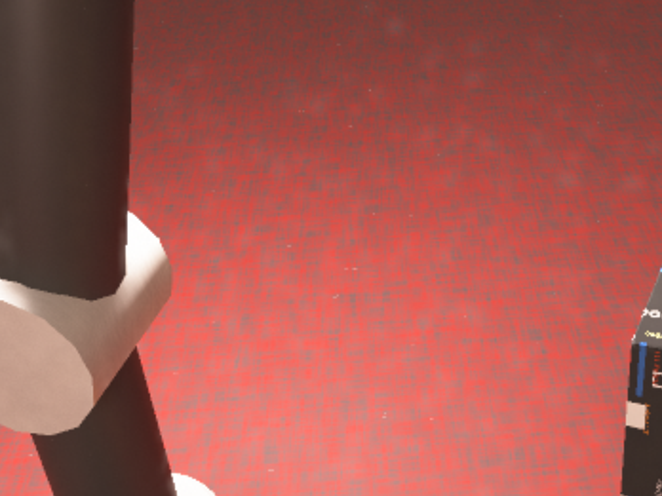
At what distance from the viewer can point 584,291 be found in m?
0.790

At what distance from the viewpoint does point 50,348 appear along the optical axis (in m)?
0.456

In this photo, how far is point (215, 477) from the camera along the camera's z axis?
668 millimetres

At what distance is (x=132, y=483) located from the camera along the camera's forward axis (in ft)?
1.756

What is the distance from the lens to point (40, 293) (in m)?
0.457

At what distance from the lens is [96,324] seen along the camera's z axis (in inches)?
18.36

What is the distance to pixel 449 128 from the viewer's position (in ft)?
3.456

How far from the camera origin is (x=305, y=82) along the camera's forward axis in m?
1.186

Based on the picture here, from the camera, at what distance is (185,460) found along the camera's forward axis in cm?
68.5
